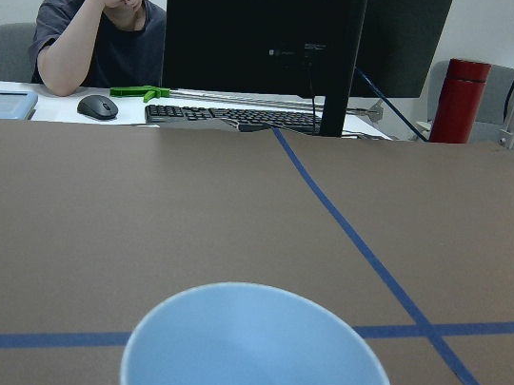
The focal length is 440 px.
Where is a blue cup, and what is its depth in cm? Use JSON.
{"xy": [222, 340], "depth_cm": 16.2}
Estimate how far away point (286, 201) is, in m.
0.429
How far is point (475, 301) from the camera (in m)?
0.306
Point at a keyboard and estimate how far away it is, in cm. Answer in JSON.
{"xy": [245, 120], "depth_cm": 100.0}
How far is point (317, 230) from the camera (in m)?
0.380
